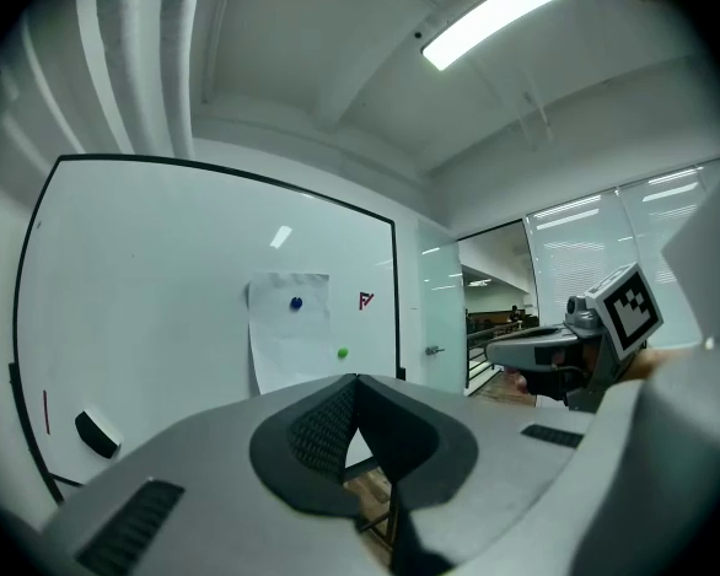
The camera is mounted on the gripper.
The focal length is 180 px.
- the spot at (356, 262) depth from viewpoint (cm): 59.7
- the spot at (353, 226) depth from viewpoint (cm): 60.7
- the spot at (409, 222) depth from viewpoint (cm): 194.8
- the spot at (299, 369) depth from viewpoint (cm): 44.2
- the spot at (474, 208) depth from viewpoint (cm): 217.1
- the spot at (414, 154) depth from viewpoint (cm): 222.1
